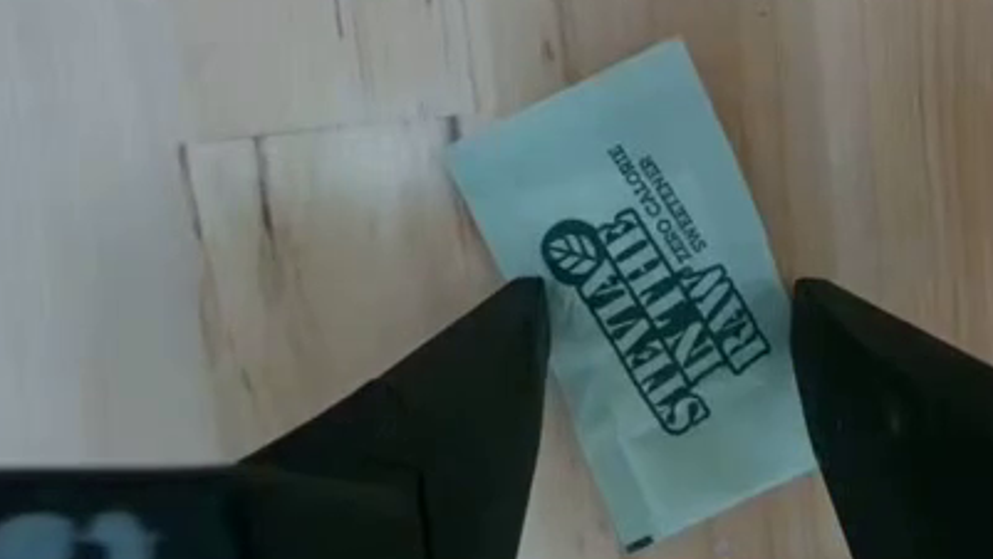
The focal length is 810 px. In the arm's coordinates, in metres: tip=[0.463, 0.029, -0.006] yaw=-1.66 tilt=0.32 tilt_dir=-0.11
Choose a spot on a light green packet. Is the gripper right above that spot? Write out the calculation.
Light green packet: at (602, 186)
Where the gripper would land: (675, 318)
Error right in the image ~ -0.010 m
Error up in the image ~ 0.018 m
Image right, in the arm's axes = (cos(yaw), sin(yaw)) = (cos(-1.66), sin(-1.66)) = (-0.089, -0.996)
Image up, in the arm's axes = (-sin(yaw), cos(yaw)) = (0.996, -0.089)
Move = error right * image right + error up * image up = -0.010 * (-0.089, -0.996) + 0.018 * (0.996, -0.089) = (0.019, 0.008) m
Target = tip + move = (0.463, 0.029) + (0.019, 0.008) = (0.482, 0.037) m
Length of the move = sqrt(0.019**2 + 0.008**2) = 0.021 m
Lined up (within 0.02 m)? 0.021 >= 0.02, so no
